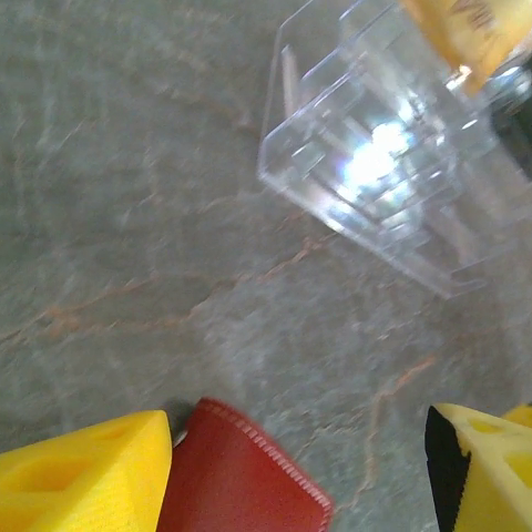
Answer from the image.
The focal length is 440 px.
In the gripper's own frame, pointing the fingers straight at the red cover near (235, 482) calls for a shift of 2.1 centimetres left and 5.1 centimetres down.
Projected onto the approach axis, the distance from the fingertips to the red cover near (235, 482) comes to 2.6 centimetres.
